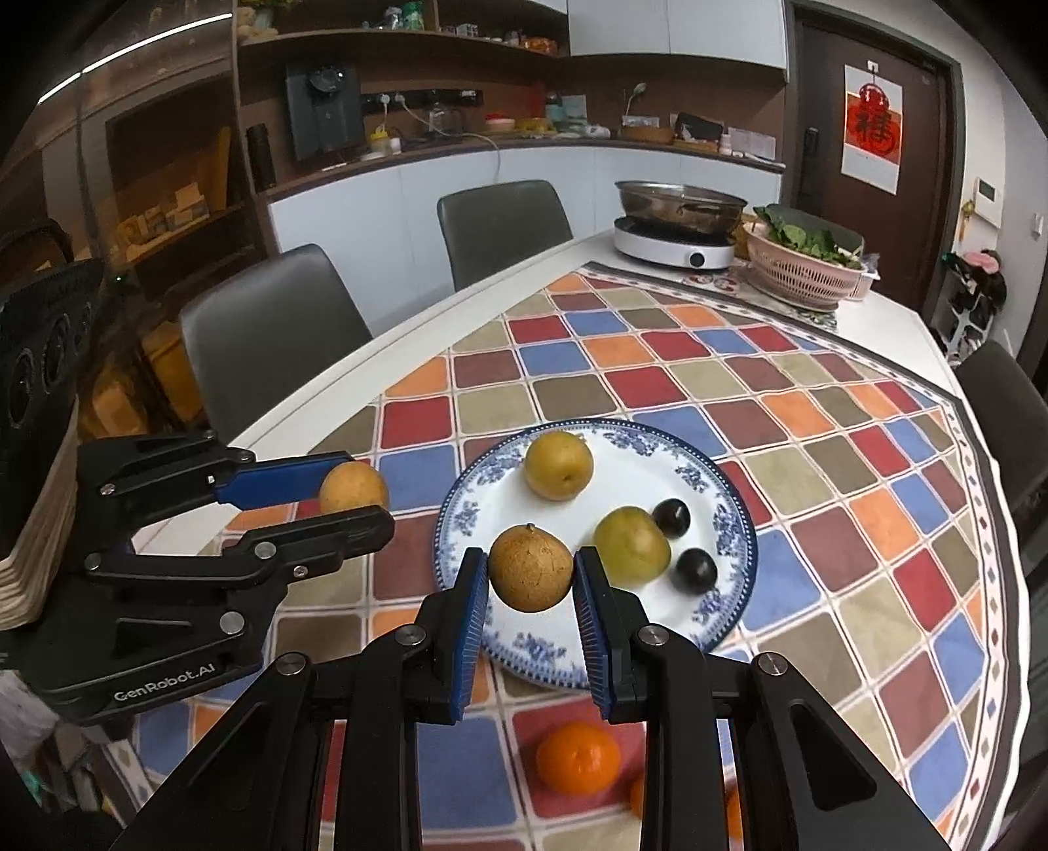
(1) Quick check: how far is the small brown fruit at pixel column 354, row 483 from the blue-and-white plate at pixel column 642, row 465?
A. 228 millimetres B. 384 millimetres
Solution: A
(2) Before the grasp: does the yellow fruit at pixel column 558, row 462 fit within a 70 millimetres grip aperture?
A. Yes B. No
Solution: A
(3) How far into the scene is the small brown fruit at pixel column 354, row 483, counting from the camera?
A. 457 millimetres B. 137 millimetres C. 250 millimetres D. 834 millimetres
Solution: B
